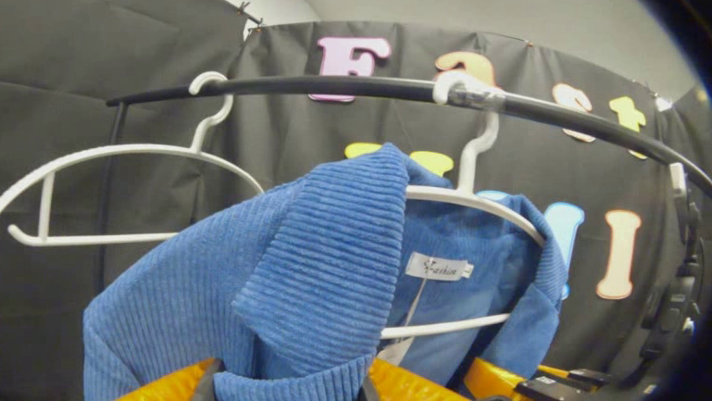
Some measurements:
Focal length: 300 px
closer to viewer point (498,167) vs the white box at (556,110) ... not in the image
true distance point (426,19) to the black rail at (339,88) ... 293.9 cm
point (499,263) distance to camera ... 20.7 cm
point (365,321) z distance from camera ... 10.9 cm
